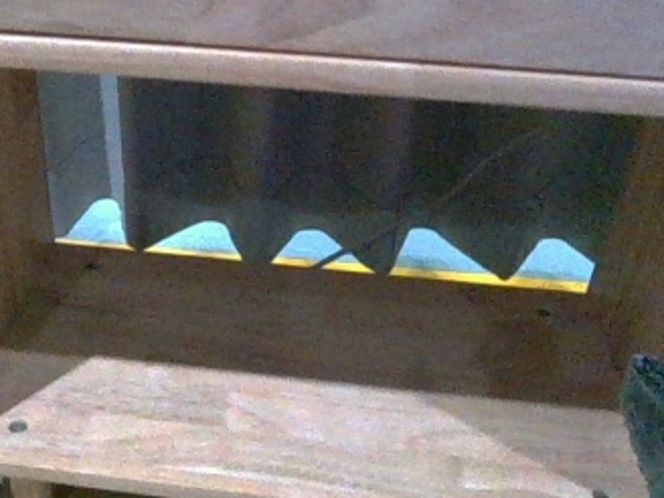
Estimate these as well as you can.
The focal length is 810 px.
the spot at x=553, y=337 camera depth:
80 cm
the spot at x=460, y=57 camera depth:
40 cm
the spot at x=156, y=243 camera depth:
85 cm
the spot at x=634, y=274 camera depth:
70 cm
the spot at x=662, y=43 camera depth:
39 cm
